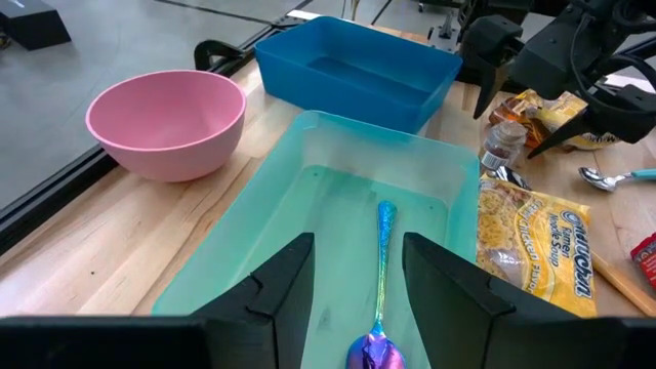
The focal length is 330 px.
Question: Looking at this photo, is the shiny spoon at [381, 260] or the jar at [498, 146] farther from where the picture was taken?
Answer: The jar.

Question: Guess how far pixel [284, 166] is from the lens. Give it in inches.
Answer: 13.2 inches.

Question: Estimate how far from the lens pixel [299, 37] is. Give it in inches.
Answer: 20.8 inches.

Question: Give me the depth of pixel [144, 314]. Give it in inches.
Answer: 10.1 inches.

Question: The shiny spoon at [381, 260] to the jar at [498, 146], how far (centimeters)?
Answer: 20.5 centimeters.

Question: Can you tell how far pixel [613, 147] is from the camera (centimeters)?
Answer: 46.8 centimeters.

